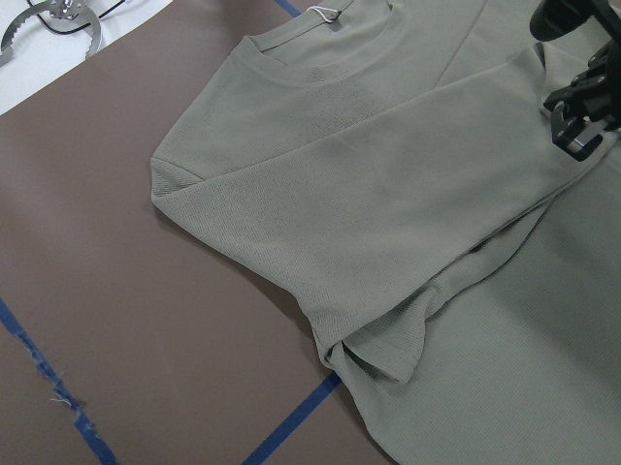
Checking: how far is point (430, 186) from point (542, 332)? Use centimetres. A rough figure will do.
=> 15 centimetres
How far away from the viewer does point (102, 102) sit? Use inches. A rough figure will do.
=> 17 inches
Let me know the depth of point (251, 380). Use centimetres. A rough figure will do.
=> 35 centimetres
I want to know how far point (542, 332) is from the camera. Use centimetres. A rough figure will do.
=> 36 centimetres
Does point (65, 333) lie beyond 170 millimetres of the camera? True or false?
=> true
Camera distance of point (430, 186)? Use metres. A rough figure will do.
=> 0.41 metres
